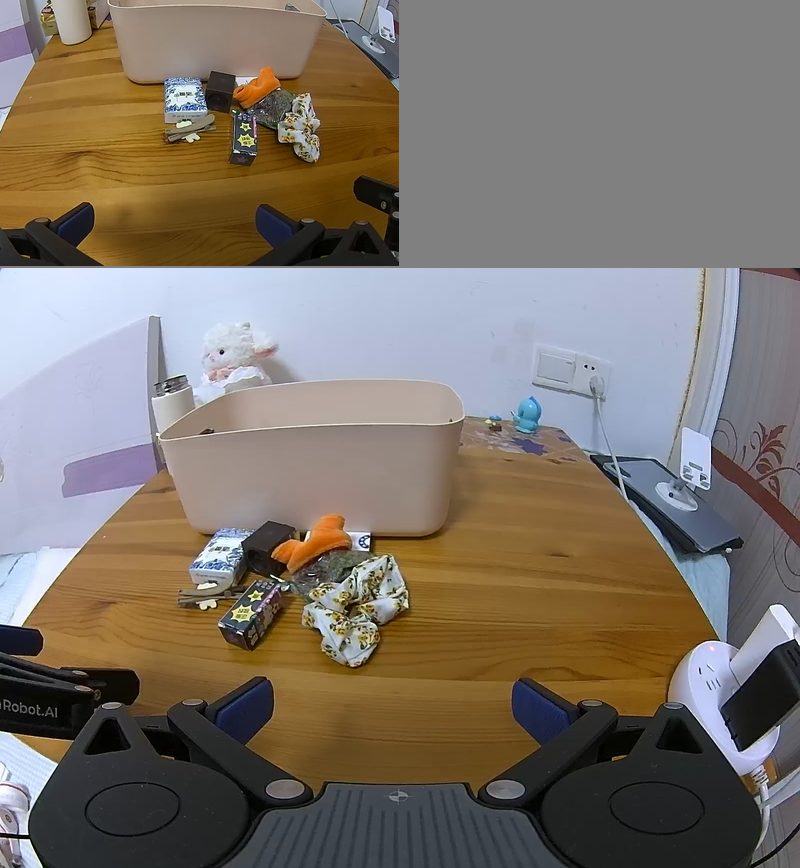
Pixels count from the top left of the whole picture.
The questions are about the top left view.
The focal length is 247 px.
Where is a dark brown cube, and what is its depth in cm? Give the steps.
Location: (220, 91)
Endpoints: (205, 88), (232, 95)
Apparent size = sqrt((232 - 205)**2 + (95 - 88)**2) = 28 px
True size ~ 3.2 cm
Distance = focal length * true size / apparent size = 247 * 3.2 / 28 = 28.2 cm
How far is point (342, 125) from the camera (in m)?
0.284
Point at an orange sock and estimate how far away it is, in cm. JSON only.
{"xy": [258, 89], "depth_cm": 26.7}
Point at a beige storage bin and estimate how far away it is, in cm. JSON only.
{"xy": [208, 40], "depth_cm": 26.8}
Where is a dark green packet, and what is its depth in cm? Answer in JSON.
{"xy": [272, 107], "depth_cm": 27.2}
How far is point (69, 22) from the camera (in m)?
0.384
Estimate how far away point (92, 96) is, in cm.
31.8
